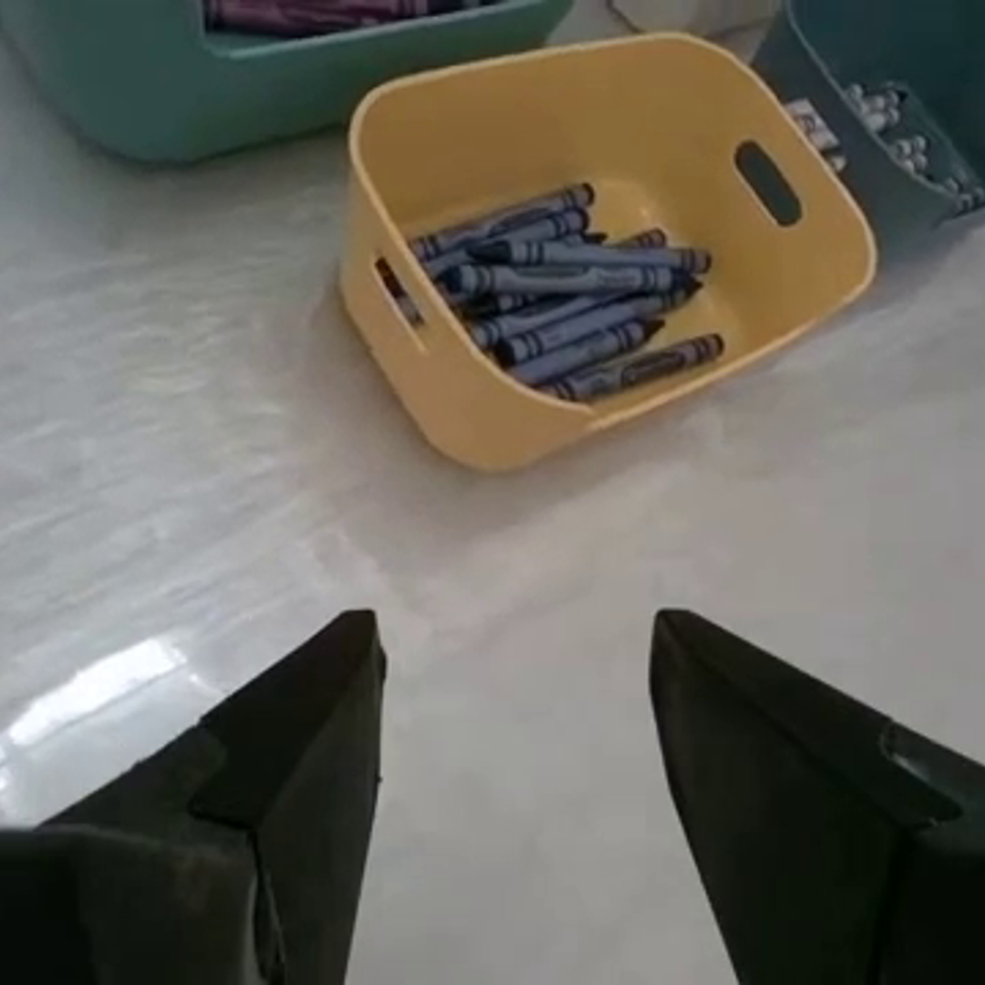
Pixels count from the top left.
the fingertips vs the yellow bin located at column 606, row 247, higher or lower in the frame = Lower
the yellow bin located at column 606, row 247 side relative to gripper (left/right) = Right
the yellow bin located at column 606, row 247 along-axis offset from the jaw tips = 8.4 inches
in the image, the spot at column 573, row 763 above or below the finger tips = Below
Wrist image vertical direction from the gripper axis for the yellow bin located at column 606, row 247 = Up
